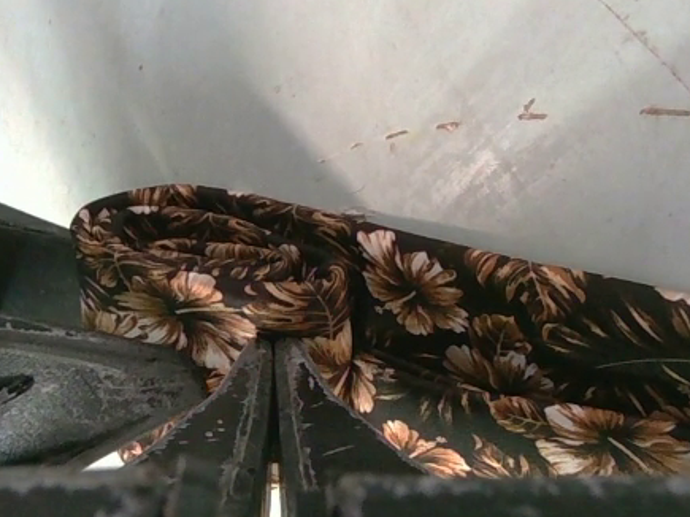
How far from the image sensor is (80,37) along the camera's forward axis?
0.19 metres

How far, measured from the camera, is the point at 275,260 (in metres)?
0.14

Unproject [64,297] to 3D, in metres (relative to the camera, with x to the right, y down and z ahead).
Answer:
(-0.074, 0.010, 0.173)

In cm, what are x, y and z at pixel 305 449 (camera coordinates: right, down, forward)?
(-0.5, 2.3, 8.2)

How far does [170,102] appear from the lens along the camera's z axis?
0.555ft

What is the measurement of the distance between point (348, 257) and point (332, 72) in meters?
0.04

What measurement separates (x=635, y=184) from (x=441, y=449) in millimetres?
59

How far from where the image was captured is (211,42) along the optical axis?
152 millimetres

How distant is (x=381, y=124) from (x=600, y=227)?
43mm

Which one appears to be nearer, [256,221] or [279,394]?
[279,394]

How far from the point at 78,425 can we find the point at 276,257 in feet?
0.18

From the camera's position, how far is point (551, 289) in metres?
0.11

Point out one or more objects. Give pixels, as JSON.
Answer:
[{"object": "tie", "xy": [549, 360]}]

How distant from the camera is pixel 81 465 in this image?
0.481 feet

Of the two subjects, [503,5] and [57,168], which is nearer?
[503,5]

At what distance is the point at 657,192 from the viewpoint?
10.3 cm

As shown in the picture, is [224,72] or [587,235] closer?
[587,235]

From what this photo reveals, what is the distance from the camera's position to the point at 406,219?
134 millimetres
